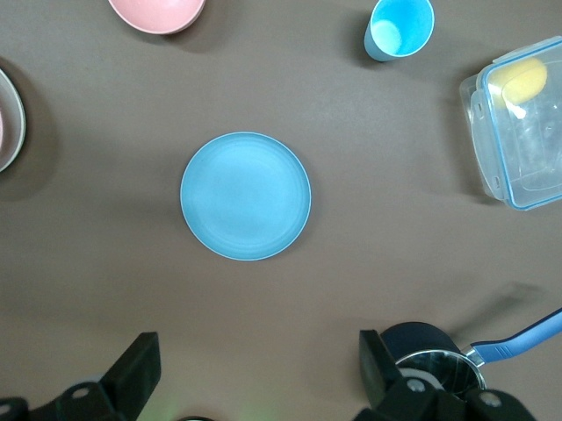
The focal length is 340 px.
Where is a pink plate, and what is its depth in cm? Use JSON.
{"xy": [153, 17], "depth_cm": 47.2}
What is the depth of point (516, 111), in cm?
46.0
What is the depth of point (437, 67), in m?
0.503
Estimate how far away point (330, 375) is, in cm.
61.5
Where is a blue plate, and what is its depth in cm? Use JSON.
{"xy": [244, 190], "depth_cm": 53.6}
